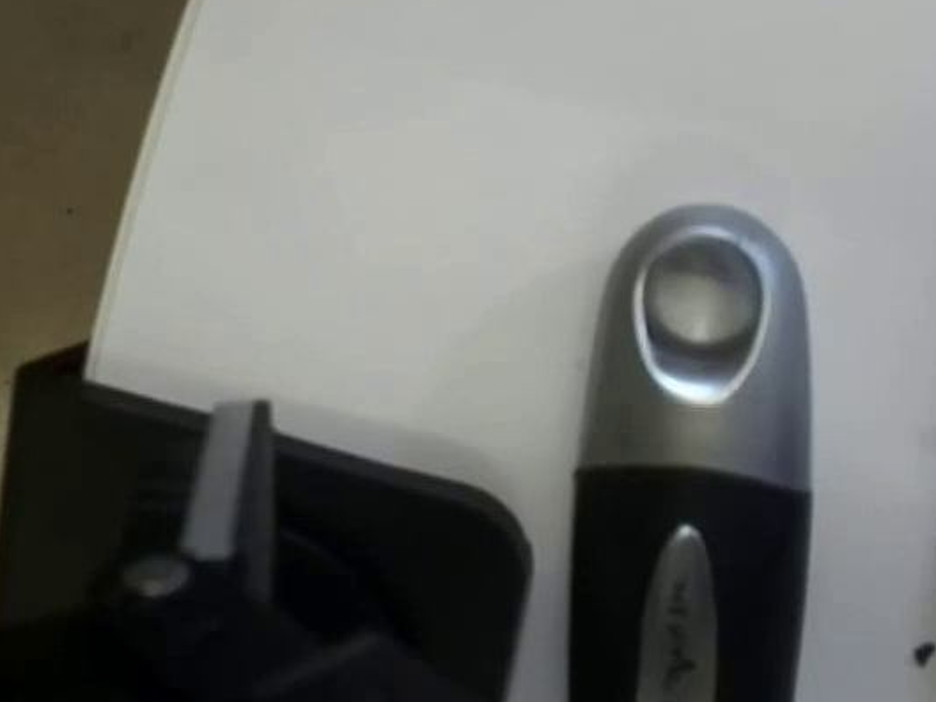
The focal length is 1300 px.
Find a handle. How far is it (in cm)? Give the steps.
Location: (692, 500)
Edge pixels: (575, 470), (811, 479)
Span in the image = √((811 - 575)² + (479 - 470)²) = 236 px
True span ≈ 2.9 cm
Depth = focal length · true span / span in the image = 1300 · 2.9 / 236 = 16.0 cm
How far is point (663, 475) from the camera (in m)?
0.161
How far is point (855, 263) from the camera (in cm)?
16.8
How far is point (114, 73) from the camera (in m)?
1.014
